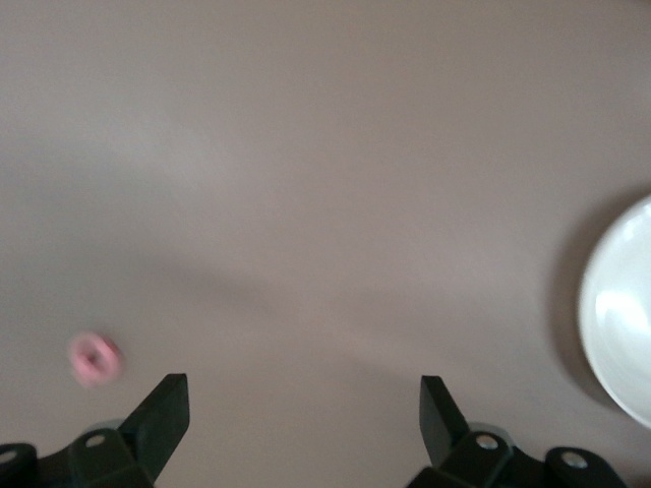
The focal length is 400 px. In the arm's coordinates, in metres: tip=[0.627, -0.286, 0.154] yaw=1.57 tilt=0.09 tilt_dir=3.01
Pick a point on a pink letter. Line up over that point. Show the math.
Pink letter: at (95, 358)
Spot straight below the gripper: (314, 324)
Offset right in the picture ~ -0.181 m
Offset up in the picture ~ -0.023 m
Picture right, in the arm's axes = (cos(yaw), sin(yaw)) = (cos(1.57), sin(1.57)) = (0.001, 1.000)
Picture up, in the arm's axes = (-sin(yaw), cos(yaw)) = (-1.000, 0.001)
Move = offset right * picture right + offset up * picture up = -0.181 * (0.001, 1.000) + (-0.023) * (-1.000, 0.001) = (0.023, -0.181) m
New position = tip + move = (0.627, -0.286) + (0.023, -0.181) = (0.650, -0.467) m
Distance to move = sqrt(0.023**2 + (-0.181)**2) = 0.182 m
Lined up already (within 0.02 m)? 0.182 >= 0.02, so no
